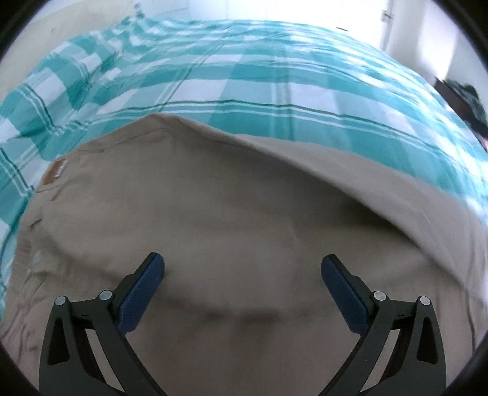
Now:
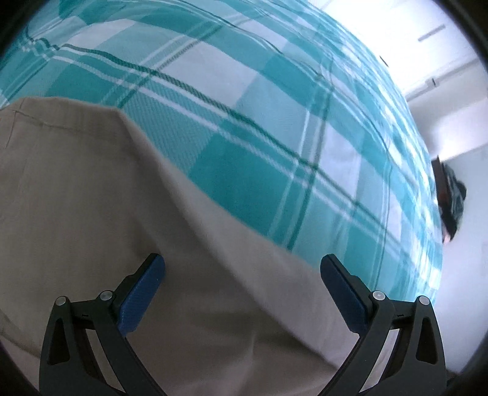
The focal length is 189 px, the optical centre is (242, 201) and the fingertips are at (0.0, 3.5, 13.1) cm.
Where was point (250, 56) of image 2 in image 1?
[218, 74]
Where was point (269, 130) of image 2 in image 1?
[246, 100]
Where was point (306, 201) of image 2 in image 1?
[292, 123]
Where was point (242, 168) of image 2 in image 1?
[236, 121]
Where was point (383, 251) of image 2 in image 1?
[399, 143]
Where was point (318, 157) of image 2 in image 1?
[289, 100]
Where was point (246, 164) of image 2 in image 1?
[238, 118]
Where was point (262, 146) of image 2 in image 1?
[245, 107]
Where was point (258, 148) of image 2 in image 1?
[242, 109]
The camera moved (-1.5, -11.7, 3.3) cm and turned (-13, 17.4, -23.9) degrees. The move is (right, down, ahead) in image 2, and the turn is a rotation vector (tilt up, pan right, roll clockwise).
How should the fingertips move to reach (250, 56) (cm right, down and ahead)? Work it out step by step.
In image 1: (218, 74)
Lens distortion: too large to triangulate
Depth by eye: about 17.2 cm
Right of the camera: about 0.9 cm
Down from the camera: about -16.9 cm
From the fingertips = (right, down, depth) - fingertips = (0.9, -16.9, 17.2) - (0.0, 3.5, 13.1) = (0.9, -20.4, 4.1) cm
Between the fingers? no
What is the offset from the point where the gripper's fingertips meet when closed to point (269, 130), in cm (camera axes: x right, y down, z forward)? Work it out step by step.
In image 1: (246, 100)
Lens distortion: too large to triangulate
Depth by eye: about 15.8 cm
Right of the camera: about 2.4 cm
Down from the camera: about -6.3 cm
From the fingertips = (right, down, depth) - fingertips = (2.4, -6.3, 15.8) - (0.0, 3.5, 13.1) = (2.4, -9.8, 2.7) cm
Between the fingers? no
